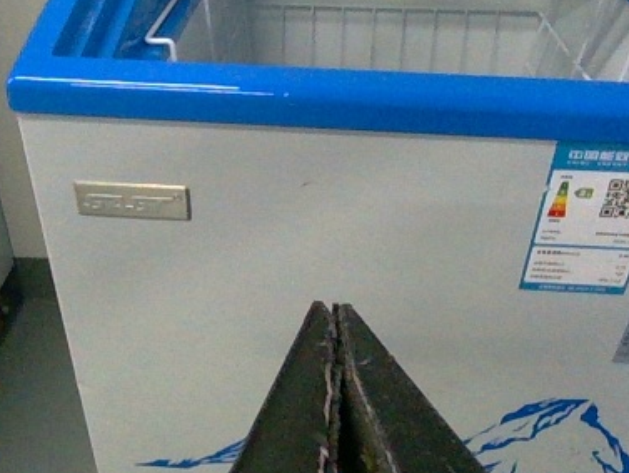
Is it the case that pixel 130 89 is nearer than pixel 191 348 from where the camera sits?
Yes

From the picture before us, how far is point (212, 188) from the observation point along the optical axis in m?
0.37

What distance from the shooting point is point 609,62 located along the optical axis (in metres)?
0.64

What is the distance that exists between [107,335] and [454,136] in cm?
26.3

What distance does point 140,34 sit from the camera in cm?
44.6

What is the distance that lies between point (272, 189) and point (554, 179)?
0.496 feet

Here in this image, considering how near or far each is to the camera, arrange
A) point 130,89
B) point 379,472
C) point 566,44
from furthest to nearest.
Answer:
point 566,44 → point 130,89 → point 379,472

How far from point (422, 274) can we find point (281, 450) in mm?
340

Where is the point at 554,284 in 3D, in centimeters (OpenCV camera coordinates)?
(14.1, 2.8, 40.5)

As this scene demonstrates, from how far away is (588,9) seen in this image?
2.301 ft

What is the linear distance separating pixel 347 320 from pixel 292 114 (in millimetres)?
258

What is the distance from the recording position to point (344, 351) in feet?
0.28

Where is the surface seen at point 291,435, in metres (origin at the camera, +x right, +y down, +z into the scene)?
(-0.003, 0.021, 0.072)

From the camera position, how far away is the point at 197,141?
0.36 meters

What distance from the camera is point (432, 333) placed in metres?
0.43

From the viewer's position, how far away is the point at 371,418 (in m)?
0.08

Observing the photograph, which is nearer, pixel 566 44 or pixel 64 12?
pixel 64 12

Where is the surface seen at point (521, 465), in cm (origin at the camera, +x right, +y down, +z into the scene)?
(15.0, 16.6, 50.9)

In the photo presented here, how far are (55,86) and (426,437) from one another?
0.32 m

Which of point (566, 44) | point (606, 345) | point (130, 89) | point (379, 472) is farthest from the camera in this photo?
point (566, 44)

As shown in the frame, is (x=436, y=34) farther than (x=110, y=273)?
Yes

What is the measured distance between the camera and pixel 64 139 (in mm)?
358

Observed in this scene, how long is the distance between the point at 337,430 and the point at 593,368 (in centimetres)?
40.6
